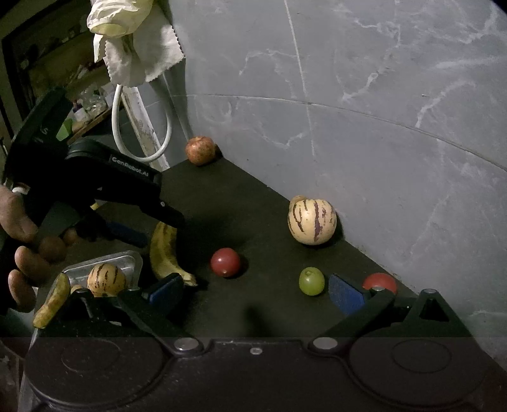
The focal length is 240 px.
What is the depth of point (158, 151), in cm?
64.4
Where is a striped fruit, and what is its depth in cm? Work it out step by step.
Position in the image: (310, 219)
Endpoints: (287, 217), (336, 226)
Size in pixels = √((336 - 287)² + (226 - 217)²) = 50 px
Physical size ≈ 5.2 cm
Depth = focal length · physical size / size in pixels = 240 · 5.2 / 50 = 25.0 cm
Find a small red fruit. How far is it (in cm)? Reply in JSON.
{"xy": [375, 279], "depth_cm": 17.9}
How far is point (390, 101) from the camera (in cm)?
12.8
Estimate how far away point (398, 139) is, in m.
0.139
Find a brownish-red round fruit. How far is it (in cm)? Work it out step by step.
Position in the image: (226, 262)
Endpoints: (210, 262), (240, 262)
Size in pixels = 240 - 210 = 30 px
Physical size ≈ 3.2 cm
Depth = focal length · physical size / size in pixels = 240 · 3.2 / 30 = 25.6 cm
